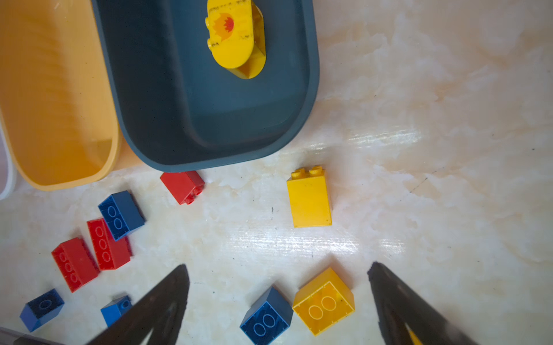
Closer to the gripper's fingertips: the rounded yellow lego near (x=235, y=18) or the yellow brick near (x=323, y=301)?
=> the yellow brick
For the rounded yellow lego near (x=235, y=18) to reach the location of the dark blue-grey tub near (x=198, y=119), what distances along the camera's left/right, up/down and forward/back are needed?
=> 2.0 inches left, 2.4 inches down, 2.2 inches forward
